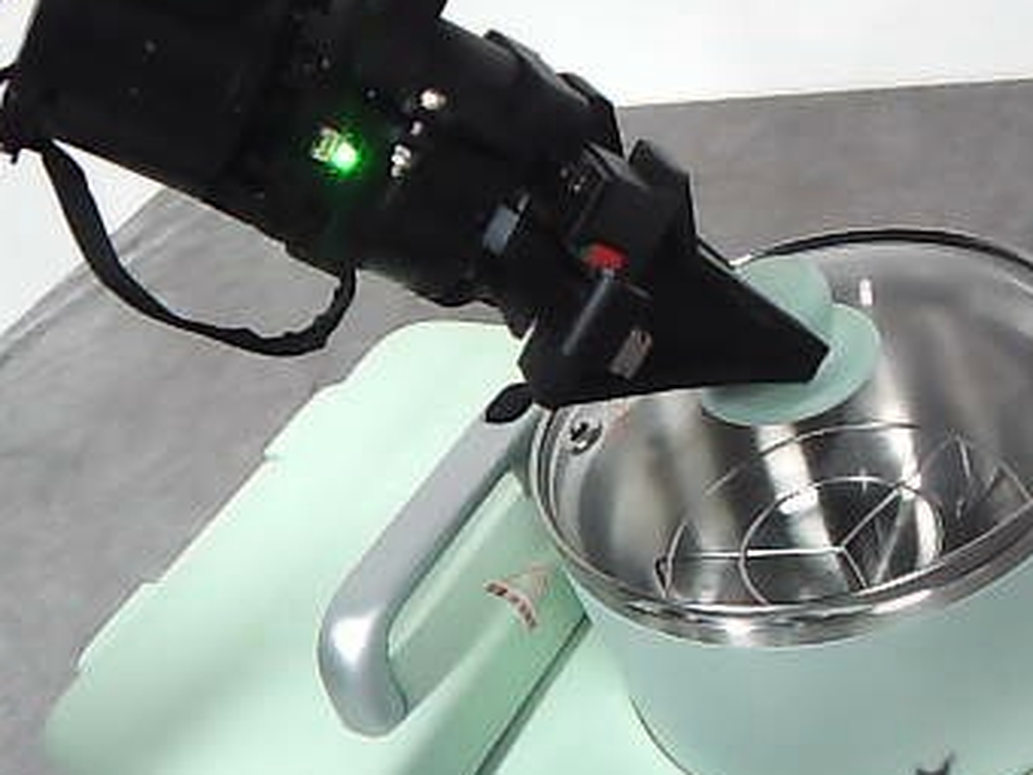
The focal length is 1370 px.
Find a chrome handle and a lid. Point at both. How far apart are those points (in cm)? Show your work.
Chrome handle: pixel (353, 645), depth: about 43.5 cm
Lid: pixel (724, 515), depth: about 39.8 cm
Offset in the image plane: about 11.8 cm
Depth offset = 43.5 - 39.8 = 3.7 cm
Distance = sqrt(offset in the image plane^2 + depth offset^2) = sqrt(11.8^2 + 3.7^2) = 12.4 cm
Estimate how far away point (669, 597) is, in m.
0.36
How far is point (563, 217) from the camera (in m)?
0.33
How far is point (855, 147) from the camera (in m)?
0.76
